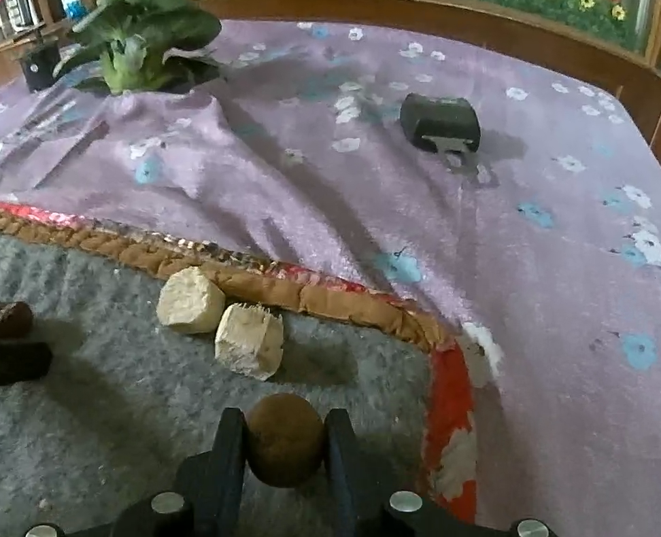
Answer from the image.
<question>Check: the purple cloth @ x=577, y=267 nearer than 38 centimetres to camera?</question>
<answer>yes</answer>
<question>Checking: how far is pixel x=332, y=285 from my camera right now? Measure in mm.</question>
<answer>163 millimetres</answer>
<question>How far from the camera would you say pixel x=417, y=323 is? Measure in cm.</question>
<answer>15.0 centimetres</answer>
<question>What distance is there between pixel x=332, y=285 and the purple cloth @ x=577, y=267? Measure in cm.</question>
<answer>13.2 centimetres</answer>
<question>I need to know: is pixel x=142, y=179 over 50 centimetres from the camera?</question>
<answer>no</answer>
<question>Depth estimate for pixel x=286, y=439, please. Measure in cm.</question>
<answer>10.1 centimetres</answer>
